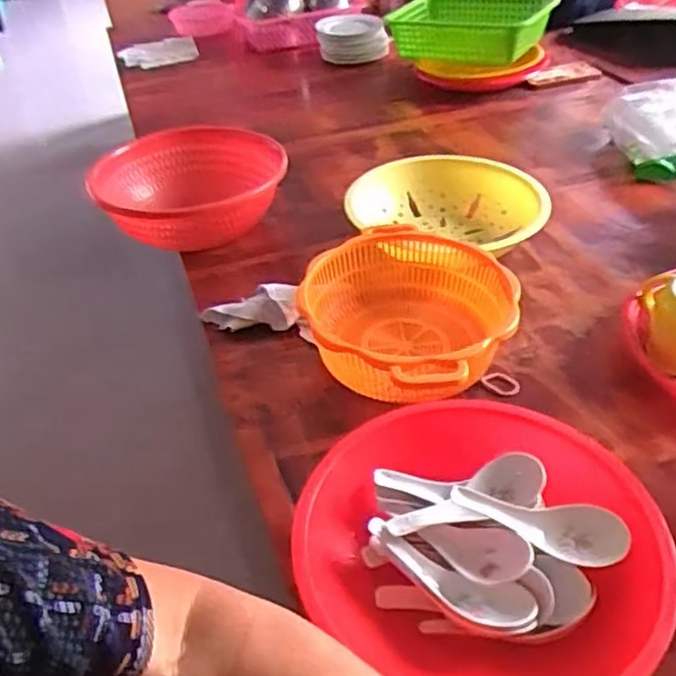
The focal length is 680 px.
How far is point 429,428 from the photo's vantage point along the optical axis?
1.801 feet

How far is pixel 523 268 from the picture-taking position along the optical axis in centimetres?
85.6

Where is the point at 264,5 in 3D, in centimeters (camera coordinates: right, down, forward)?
(-17.2, -77.9, 158.9)

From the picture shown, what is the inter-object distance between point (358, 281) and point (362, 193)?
19.4 cm

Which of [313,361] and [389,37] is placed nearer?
[313,361]

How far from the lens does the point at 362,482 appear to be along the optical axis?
0.532 metres

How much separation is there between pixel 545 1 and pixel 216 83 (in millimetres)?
701

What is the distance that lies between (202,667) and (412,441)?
0.847 feet

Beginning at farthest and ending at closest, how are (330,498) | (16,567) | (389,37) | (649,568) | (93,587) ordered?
(389,37) → (330,498) → (649,568) → (93,587) → (16,567)

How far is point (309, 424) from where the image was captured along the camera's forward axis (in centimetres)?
65.7

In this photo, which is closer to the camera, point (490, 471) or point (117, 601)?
point (117, 601)

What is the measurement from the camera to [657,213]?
3.112ft

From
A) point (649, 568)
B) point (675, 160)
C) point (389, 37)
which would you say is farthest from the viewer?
point (389, 37)

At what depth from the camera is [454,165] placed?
953mm

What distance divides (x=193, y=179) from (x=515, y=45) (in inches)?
26.38

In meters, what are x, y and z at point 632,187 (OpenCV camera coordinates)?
(0.432, -0.220, 0.991)

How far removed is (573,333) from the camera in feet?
2.466

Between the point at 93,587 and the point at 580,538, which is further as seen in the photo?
the point at 580,538

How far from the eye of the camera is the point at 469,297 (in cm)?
78.8

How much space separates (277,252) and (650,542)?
0.601m

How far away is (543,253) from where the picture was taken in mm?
871

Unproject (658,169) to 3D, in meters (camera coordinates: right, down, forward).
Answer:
(0.474, -0.250, 1.003)

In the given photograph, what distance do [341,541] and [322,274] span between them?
336 mm
